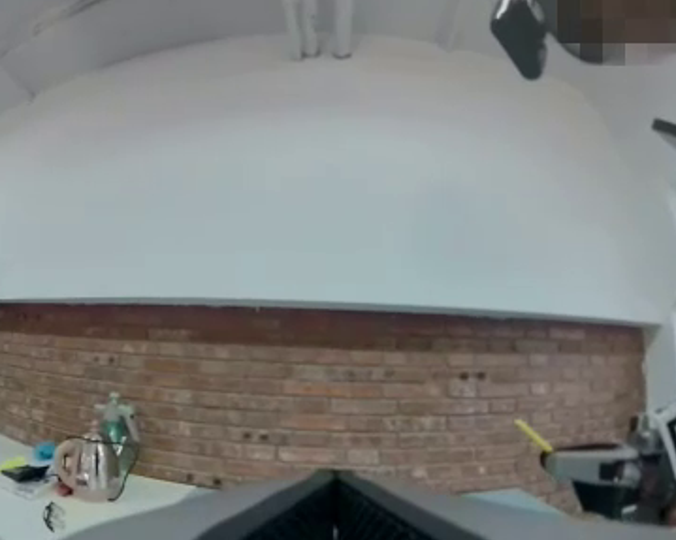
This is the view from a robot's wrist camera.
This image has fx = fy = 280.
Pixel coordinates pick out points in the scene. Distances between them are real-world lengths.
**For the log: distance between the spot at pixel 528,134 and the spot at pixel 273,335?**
147.5cm.

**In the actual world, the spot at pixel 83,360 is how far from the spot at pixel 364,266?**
115.0cm.

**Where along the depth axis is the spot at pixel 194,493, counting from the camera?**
66.1cm.

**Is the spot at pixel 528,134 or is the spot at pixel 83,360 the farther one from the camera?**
The spot at pixel 528,134.

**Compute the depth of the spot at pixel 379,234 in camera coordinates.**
95.6cm.

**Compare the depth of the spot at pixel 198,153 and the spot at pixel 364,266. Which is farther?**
The spot at pixel 198,153.

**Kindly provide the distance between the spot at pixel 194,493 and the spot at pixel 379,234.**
105.0cm.

